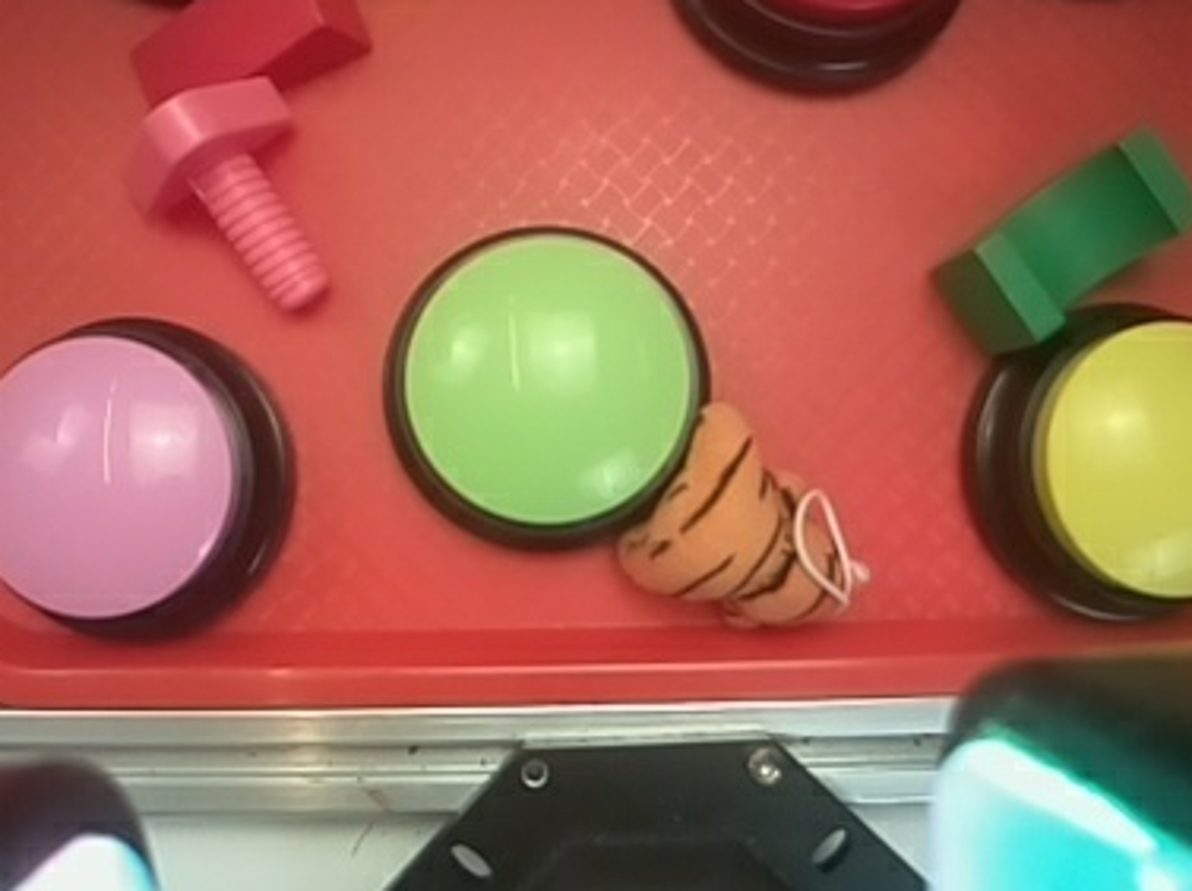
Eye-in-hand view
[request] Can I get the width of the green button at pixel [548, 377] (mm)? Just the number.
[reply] 78
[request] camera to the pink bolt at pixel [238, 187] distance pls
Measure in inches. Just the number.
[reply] 10.7
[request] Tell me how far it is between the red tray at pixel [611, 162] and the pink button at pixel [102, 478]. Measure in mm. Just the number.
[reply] 161
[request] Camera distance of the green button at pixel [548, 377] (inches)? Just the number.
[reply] 10.2
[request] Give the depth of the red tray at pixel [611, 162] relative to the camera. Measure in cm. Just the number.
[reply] 29.6
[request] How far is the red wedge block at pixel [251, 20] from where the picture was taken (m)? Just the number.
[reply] 0.280
